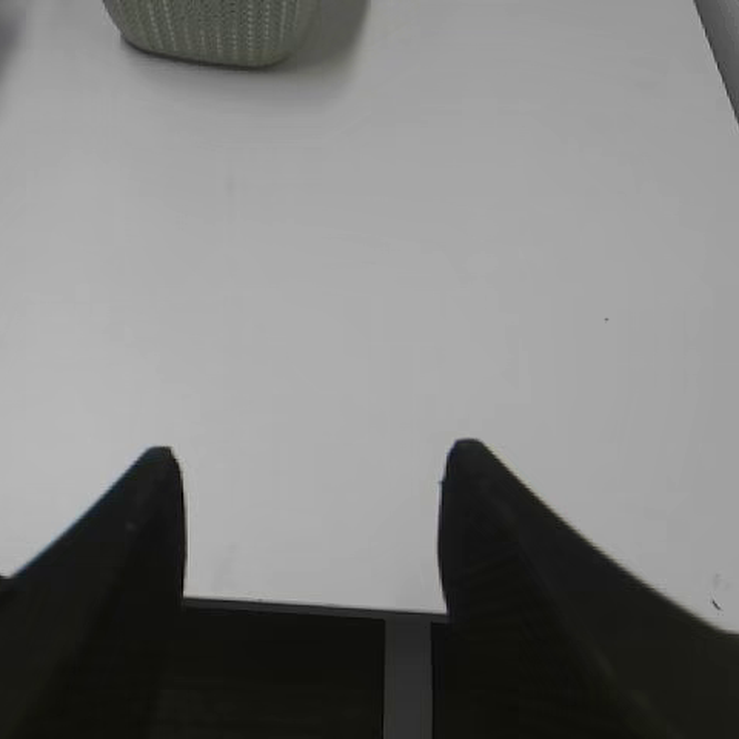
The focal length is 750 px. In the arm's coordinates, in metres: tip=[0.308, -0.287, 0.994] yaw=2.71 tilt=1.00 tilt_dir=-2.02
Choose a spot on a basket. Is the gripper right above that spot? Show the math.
Basket: at (214, 31)
Spot straight below the gripper: (296, 699)
Offset right in the picture ≈ -0.051 m
Offset up in the picture ≈ 0.369 m
Picture right, in the arm's axes = (cos(yaw), sin(yaw)) = (cos(2.71), sin(2.71)) = (-0.908, 0.418)
Picture up, in the arm's axes = (-sin(yaw), cos(yaw)) = (-0.418, -0.908)
Move = offset right × picture right + offset up × picture up = -0.051 × (-0.908, 0.418) + 0.369 × (-0.418, -0.908) = (-0.108, -0.356) m
Target = tip + move = (0.308, -0.287) + (-0.108, -0.356) = (0.200, -0.643) m
Length of the move = √((-0.108)² + (-0.356)²) = 0.372 m
Lined up (within 0.02 m)? 0.372 ≥ 0.02, so no
